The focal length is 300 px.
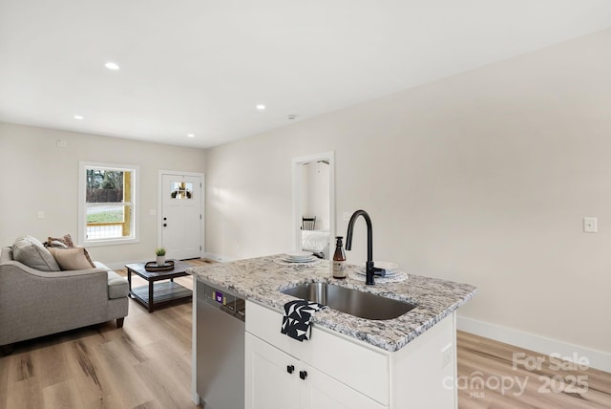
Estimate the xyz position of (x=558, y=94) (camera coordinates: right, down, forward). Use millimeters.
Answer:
(2131, -930, 2533)

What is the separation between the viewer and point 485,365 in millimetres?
2414

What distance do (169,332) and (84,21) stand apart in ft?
9.20

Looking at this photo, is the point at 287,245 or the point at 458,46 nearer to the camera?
the point at 458,46

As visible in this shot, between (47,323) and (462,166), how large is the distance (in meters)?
4.24

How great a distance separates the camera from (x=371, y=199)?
3.82 metres

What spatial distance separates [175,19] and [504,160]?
3.02 metres

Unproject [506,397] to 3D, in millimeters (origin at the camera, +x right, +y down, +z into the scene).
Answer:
(1362, 1304, 2035)

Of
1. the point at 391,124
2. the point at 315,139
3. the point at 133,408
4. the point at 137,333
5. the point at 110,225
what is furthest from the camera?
the point at 110,225

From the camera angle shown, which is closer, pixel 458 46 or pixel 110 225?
pixel 458 46

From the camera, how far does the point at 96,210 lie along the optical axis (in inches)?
229

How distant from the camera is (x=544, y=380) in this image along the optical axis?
2223mm

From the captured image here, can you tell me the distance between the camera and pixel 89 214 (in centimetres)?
570

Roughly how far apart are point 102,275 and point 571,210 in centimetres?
433

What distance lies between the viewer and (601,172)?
234 cm

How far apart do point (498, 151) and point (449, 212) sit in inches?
29.0

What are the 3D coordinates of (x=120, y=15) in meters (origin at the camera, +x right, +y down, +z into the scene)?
(-1.32, -1.35, 2.15)

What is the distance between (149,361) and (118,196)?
4603 millimetres

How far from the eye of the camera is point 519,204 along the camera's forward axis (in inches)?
107

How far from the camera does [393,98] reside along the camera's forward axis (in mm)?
3611

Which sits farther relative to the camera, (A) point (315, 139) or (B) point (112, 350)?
(A) point (315, 139)

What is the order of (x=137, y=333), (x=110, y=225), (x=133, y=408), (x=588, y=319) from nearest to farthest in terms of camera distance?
(x=133, y=408) → (x=588, y=319) → (x=137, y=333) → (x=110, y=225)

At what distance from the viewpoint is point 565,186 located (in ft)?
8.18
